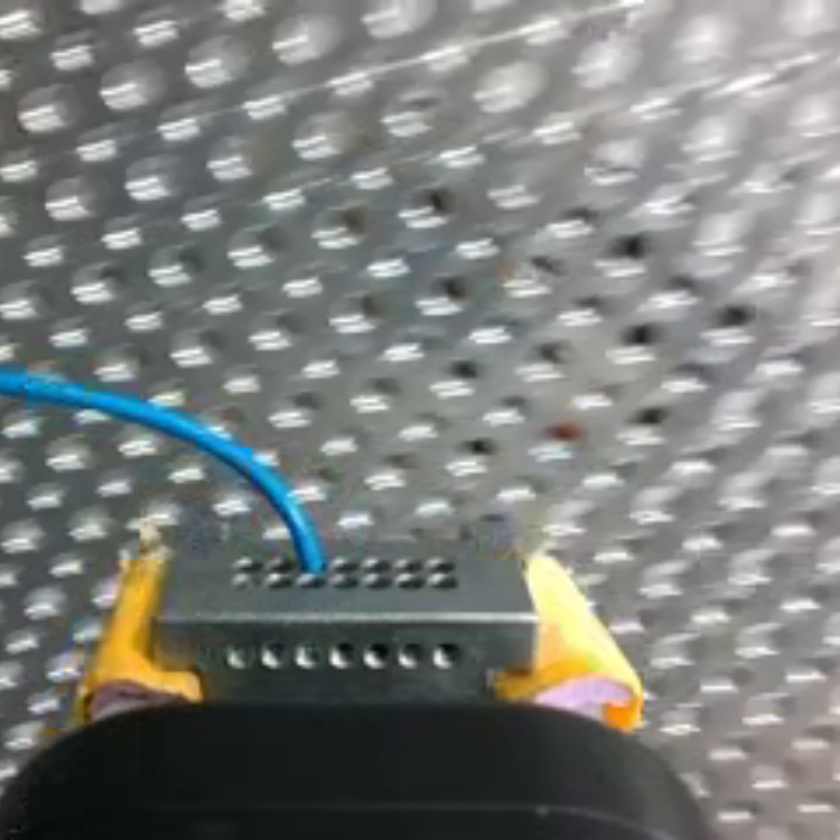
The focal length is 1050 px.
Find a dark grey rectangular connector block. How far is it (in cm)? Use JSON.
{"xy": [397, 628], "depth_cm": 10.9}
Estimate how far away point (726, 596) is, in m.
0.256
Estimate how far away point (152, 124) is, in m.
0.237
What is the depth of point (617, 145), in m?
0.222
